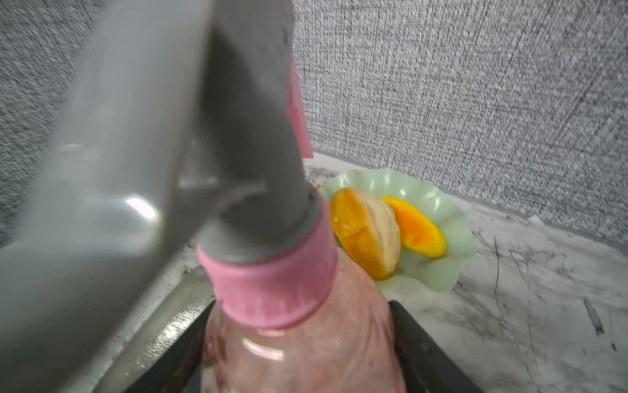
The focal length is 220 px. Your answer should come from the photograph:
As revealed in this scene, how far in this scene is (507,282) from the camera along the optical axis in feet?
1.011

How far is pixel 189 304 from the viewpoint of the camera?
12.13 inches

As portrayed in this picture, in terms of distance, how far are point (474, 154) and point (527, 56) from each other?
6.03 inches

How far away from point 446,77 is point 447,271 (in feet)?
1.021

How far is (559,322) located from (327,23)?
0.583 m

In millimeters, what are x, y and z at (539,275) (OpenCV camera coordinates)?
(333, 112, 313)

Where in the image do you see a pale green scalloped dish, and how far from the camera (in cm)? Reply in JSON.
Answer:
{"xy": [439, 272], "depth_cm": 27.8}

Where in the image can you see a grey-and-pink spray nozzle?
(244, 143)

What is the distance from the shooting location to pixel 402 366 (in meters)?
0.080

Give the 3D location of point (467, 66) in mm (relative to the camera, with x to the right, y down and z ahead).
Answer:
(267, -193, 363)

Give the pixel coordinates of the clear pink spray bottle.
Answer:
(299, 361)

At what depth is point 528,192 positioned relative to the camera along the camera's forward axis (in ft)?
1.285

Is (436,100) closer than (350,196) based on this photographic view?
No

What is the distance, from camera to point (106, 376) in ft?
0.822

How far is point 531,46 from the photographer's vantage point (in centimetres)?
31.0

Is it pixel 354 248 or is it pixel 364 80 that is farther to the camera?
pixel 364 80

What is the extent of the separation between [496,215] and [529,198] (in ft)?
0.208

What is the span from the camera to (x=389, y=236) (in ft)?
0.952

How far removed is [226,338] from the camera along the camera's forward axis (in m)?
0.066
